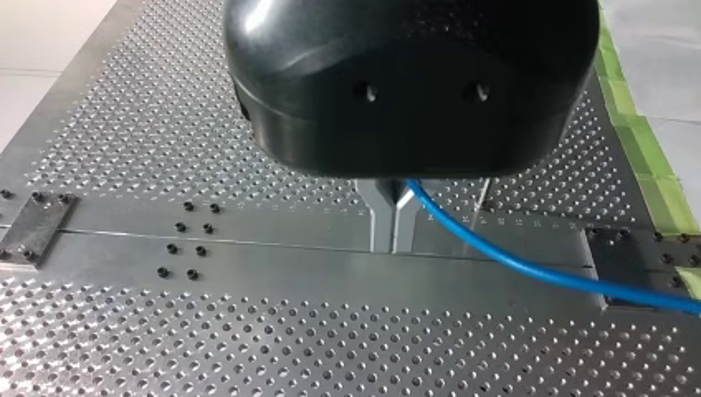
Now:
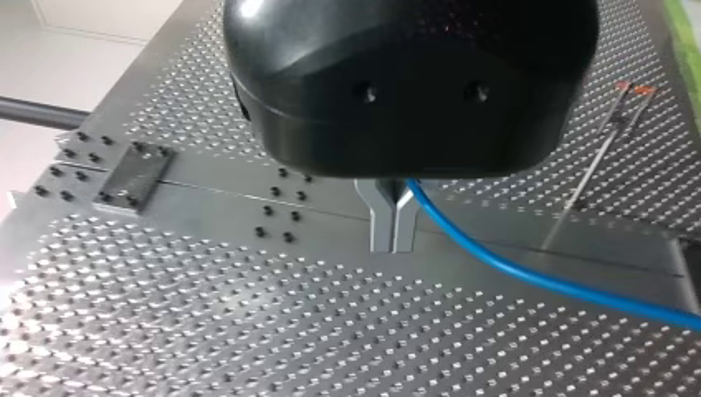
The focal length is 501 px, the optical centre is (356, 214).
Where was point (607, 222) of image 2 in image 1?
[517, 220]
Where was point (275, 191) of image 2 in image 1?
[179, 227]
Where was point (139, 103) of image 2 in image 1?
[42, 150]
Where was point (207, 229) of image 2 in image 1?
[109, 275]
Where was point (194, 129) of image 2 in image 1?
[97, 172]
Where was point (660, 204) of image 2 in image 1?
[569, 195]
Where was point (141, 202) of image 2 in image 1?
[40, 255]
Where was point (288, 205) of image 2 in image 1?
[194, 241]
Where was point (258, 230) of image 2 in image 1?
[161, 271]
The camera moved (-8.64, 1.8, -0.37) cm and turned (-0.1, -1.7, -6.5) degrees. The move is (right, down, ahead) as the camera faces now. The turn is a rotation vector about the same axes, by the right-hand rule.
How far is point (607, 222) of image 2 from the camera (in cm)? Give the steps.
Same point in image 1: (517, 220)
Lens distortion: small
Corrected for the turn = (517, 220) rotated by (0.1, 1.7, 6.5) degrees = (532, 238)
Disparity in x = 532 - 607 = -75 px
Pixels from centre = 532 - 356 = 176 px
Depth = (focal length * move right - pixels from centre * move ahead) / disparity = (501 * (-8.64) - 176 * (-0.37)) / (-75) = (-4328.64 - (-65.12)) / (-75) = -4263.52 / (-75) = 56.8 cm
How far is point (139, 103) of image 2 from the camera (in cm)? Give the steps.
Same point in image 1: (42, 150)
Lens distortion: small
Corrected for the turn = (42, 150) rotated by (0.1, 1.7, 6.5) degrees = (71, 117)
Disparity in x = 71 - 139 = -68 px
Pixels from centre = 71 - 356 = -285 px
Depth = (focal length * move right - pixels from centre * move ahead) / disparity = (501 * (-8.64) - (-285) * (-0.37)) / (-68) = (-4328.64 - 105.45) / (-68) = -4434.09 / (-68) = 65.2 cm
